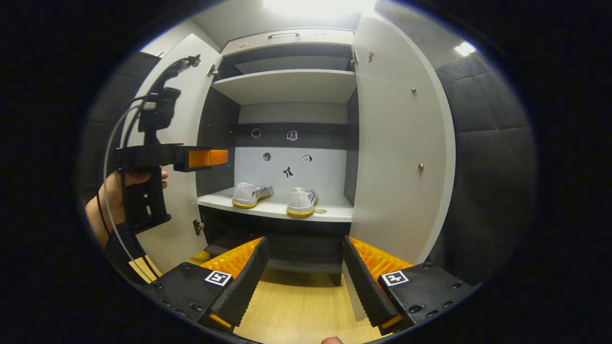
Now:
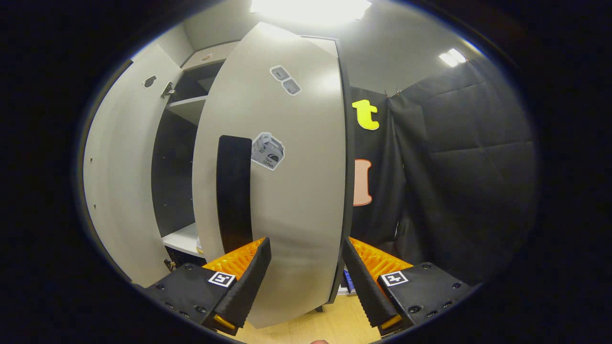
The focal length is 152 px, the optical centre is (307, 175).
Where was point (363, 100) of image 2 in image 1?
hidden
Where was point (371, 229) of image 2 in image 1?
hidden
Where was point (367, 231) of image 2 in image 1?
hidden
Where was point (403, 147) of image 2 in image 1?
hidden
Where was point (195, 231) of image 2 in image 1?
[231, 193]
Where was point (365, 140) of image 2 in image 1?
hidden
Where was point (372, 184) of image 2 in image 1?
hidden
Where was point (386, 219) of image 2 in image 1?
hidden
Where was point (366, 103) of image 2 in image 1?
hidden
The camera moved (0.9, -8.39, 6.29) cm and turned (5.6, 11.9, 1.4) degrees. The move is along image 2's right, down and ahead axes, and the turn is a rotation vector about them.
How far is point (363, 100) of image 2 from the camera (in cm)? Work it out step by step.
Same point in image 1: hidden, so can't triangulate
Estimated depth ≈ 94.8 cm
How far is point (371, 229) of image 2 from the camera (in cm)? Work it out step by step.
Same point in image 1: hidden, so can't triangulate
Estimated depth ≈ 87.6 cm
